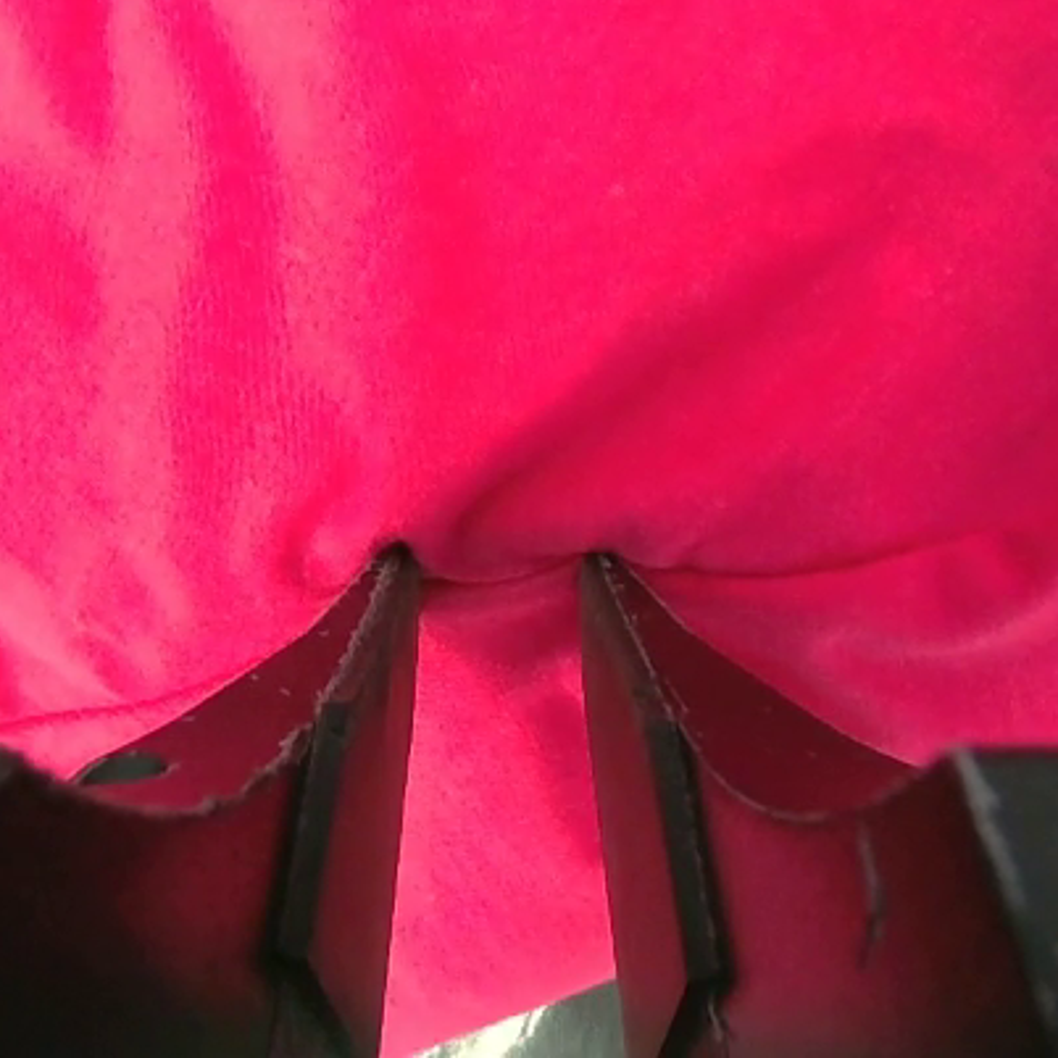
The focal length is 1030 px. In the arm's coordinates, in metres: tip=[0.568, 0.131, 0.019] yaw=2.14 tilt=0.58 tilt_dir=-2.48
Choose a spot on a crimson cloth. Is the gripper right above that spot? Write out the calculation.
Crimson cloth: at (196, 201)
Going straight down, the gripper lands at: (495, 571)
Error right in the image ~ -0.037 m
Error up in the image ~ 0.053 m
Image right, in the arm's axes = (cos(yaw), sin(yaw)) = (cos(2.14), sin(2.14)) = (-0.539, 0.842)
Image up, in the arm's axes = (-sin(yaw), cos(yaw)) = (-0.842, -0.539)
Move = error right * image right + error up * image up = -0.037 * (-0.539, 0.842) + 0.053 * (-0.842, -0.539) = (-0.025, -0.060) m
Goal = tip + move = (0.568, 0.131) + (-0.025, -0.060) = (0.543, 0.071) m
Length of the move = sqrt((-0.025)**2 + (-0.060)**2) = 0.065 m
Lined up (within 0.02 m)? 0.065 >= 0.02, so no
